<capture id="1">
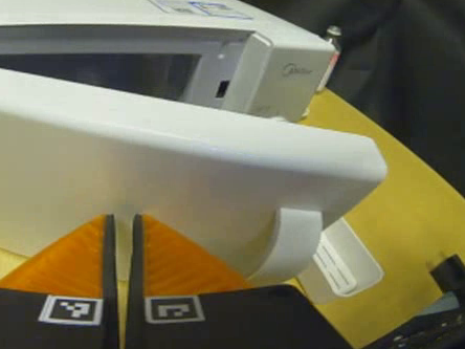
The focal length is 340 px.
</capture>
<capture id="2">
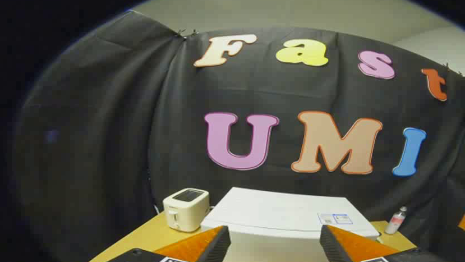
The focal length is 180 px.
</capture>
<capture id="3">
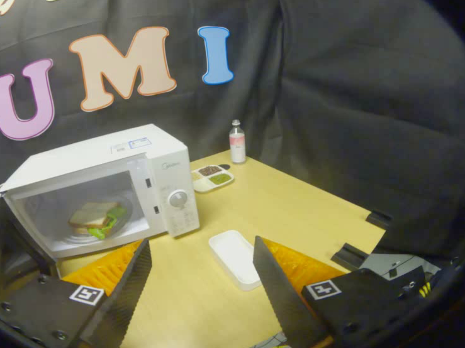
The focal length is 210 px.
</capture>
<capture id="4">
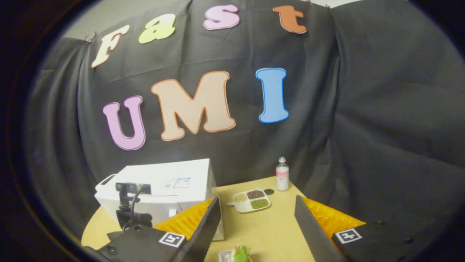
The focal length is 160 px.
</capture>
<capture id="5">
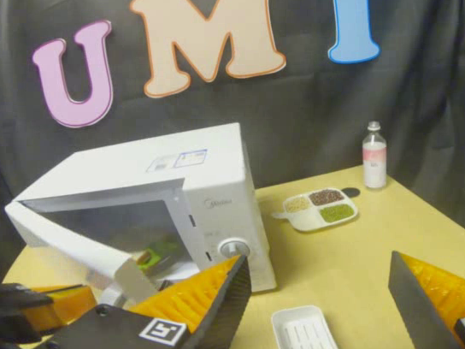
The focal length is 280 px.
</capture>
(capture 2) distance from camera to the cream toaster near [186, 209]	0.535 m
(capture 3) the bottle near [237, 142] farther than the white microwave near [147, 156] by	0.417 m
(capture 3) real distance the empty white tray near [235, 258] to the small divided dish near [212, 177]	0.375 m
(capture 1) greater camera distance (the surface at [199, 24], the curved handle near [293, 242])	the surface at [199, 24]
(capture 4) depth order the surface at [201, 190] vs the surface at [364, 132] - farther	the surface at [364, 132]
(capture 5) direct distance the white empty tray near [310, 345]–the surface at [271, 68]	0.637 m
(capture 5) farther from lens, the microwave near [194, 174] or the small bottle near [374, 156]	the small bottle
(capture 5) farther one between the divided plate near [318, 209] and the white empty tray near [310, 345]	the divided plate
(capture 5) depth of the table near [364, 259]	0.424 m
